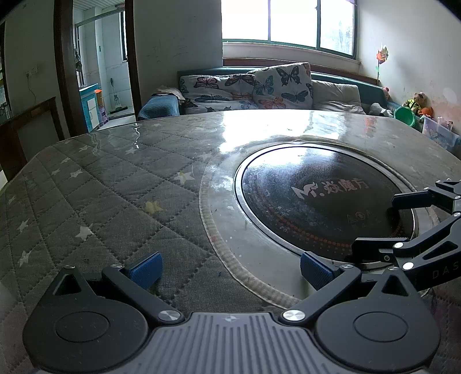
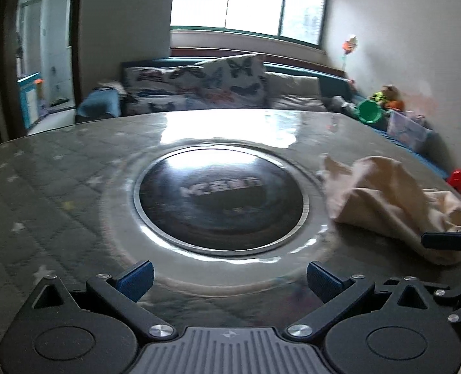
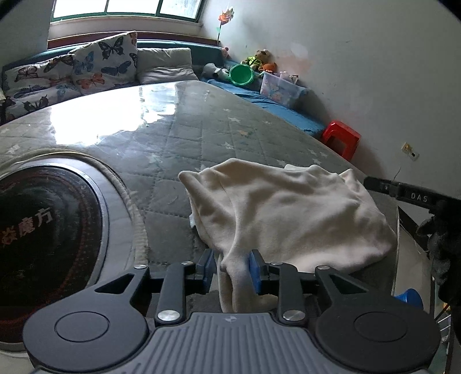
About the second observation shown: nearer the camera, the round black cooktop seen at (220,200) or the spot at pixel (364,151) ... the round black cooktop seen at (220,200)
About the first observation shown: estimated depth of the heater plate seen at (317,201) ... 0.213 meters
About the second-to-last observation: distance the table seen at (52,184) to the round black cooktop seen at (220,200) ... 0.248 meters
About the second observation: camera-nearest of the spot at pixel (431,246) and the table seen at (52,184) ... the spot at pixel (431,246)
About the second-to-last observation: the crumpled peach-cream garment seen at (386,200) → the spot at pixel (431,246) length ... 0.096 meters
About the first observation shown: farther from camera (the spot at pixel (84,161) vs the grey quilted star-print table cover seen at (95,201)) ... the spot at pixel (84,161)
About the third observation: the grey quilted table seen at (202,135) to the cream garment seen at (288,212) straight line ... 0.207 meters
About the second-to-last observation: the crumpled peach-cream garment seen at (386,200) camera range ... 0.260 meters
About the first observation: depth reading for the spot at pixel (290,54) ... 2.061 meters
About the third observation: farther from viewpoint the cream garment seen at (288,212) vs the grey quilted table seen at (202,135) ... the grey quilted table
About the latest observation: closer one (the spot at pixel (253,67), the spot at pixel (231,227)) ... the spot at pixel (231,227)
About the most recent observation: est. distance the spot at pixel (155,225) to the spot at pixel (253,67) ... 2.231 meters
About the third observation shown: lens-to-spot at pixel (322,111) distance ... 1.777 meters
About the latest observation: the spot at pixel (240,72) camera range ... 1.855 meters
